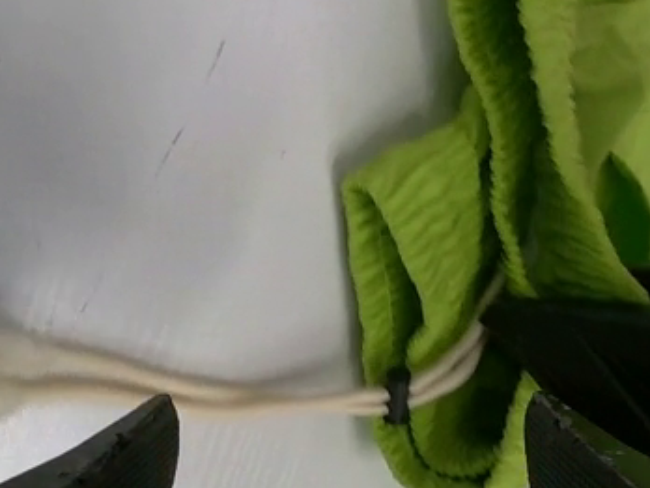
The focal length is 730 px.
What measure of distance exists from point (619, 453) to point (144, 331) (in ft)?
0.419

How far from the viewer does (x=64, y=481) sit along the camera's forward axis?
99 mm

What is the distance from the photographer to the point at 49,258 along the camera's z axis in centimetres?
17.2

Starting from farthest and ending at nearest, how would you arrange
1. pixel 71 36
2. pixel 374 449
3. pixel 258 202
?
pixel 374 449
pixel 258 202
pixel 71 36

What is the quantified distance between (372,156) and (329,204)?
25 mm

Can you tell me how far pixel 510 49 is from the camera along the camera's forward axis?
247 millimetres

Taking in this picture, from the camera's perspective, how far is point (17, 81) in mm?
163

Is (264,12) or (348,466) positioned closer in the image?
(264,12)

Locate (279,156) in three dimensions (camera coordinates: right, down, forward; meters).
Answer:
(-0.014, -0.025, 0.221)

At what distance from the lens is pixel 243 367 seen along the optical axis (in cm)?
22.3

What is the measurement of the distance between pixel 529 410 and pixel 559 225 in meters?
0.120

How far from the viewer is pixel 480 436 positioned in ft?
0.923

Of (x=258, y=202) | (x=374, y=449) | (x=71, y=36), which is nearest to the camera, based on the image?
(x=71, y=36)

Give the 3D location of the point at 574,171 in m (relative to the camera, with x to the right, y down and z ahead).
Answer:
(0.082, -0.024, 0.245)

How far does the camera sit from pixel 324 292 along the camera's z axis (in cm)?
24.5

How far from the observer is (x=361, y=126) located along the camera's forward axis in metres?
0.245

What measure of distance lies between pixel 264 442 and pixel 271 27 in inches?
4.95

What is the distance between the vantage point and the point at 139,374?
191 mm

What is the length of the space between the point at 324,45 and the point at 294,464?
0.448ft

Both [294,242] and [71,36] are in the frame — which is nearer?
[71,36]

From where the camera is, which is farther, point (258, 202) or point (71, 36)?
point (258, 202)

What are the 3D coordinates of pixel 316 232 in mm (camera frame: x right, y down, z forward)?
(-4, -3, 238)

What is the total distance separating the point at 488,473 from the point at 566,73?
0.147m
